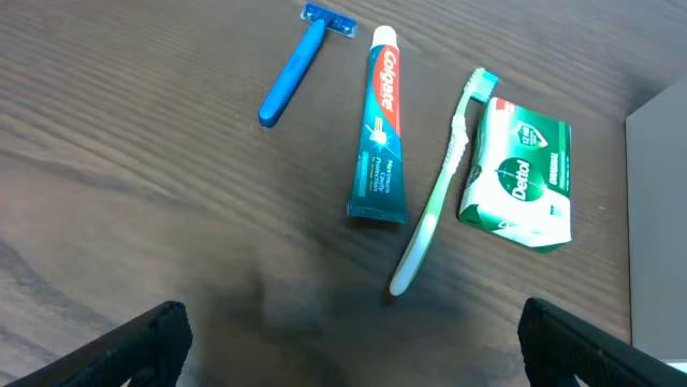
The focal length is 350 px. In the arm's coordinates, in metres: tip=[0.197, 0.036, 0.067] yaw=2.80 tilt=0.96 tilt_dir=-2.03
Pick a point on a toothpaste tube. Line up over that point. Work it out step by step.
Toothpaste tube: at (378, 200)
Where the gripper would land: (314, 344)
Error right in the picture ≈ 0.030 m
Error up in the picture ≈ 0.073 m
Picture right, in the arm's axes = (cos(yaw), sin(yaw)) = (cos(2.80), sin(2.80)) = (-0.942, 0.335)
Picture up, in the arm's axes = (-sin(yaw), cos(yaw)) = (-0.335, -0.942)
Move = error right × picture right + error up × picture up = 0.030 × (-0.942, 0.335) + 0.073 × (-0.335, -0.942) = (-0.053, -0.059) m
Goal = tip + move = (0.197, 0.036) + (-0.053, -0.059) = (0.144, -0.023) m
Distance to move = √((-0.053)² + (-0.059)²) = 0.079 m
Lined up before the move (within 0.02 m)? 0.079 ≥ 0.02, so no
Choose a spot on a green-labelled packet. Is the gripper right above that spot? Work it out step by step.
Green-labelled packet: at (516, 197)
Where the gripper would land: (314, 344)
Error right in the picture ≈ 0.103 m
Error up in the picture ≈ 0.073 m
Picture right, in the arm's axes = (cos(yaw), sin(yaw)) = (cos(2.80), sin(2.80)) = (-0.942, 0.335)
Picture up, in the arm's axes = (-sin(yaw), cos(yaw)) = (-0.335, -0.942)
Move = error right × picture right + error up × picture up = 0.103 × (-0.942, 0.335) + 0.073 × (-0.335, -0.942) = (-0.121, -0.034) m
Goal = tip + move = (0.197, 0.036) + (-0.121, -0.034) = (0.076, 0.002) m
Distance to move = √((-0.121)² + (-0.034)²) = 0.126 m
Lined up (within 0.02 m)? 0.126 ≥ 0.02, so no
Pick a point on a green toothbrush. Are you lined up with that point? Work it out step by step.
Green toothbrush: at (483, 81)
Where the gripper would land: (314, 344)
Error right in the picture ≈ 0.113 m
Error up in the picture ≈ 0.178 m
Picture right, in the arm's axes = (cos(yaw), sin(yaw)) = (cos(2.80), sin(2.80)) = (-0.942, 0.335)
Picture up, in the arm's axes = (-sin(yaw), cos(yaw)) = (-0.335, -0.942)
Move = error right × picture right + error up × picture up = 0.113 × (-0.942, 0.335) + 0.178 × (-0.335, -0.942) = (-0.166, -0.130) m
Goal = tip + move = (0.197, 0.036) + (-0.166, -0.130) = (0.031, -0.094) m
Distance to move = √((-0.166)² + (-0.130)²) = 0.211 m
Lined up (within 0.02 m)? 0.211 ≥ 0.02, so no
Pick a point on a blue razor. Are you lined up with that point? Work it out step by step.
Blue razor: at (325, 19)
Where the gripper would land: (314, 344)
Error right in the picture ≈ -0.005 m (as if seen from straight overhead; perspective puts the point's pixel right of the landing spot)
Error up in the picture ≈ 0.219 m
Picture right, in the arm's axes = (cos(yaw), sin(yaw)) = (cos(2.80), sin(2.80)) = (-0.942, 0.335)
Picture up, in the arm's axes = (-sin(yaw), cos(yaw)) = (-0.335, -0.942)
Move = error right × picture right + error up × picture up = -0.005 × (-0.942, 0.335) + 0.219 × (-0.335, -0.942) = (-0.069, -0.208) m
Goal = tip + move = (0.197, 0.036) + (-0.069, -0.208) = (0.128, -0.172) m
Distance to move = √((-0.069)² + (-0.208)²) = 0.219 m
Lined up (within 0.02 m)? 0.219 ≥ 0.02, so no
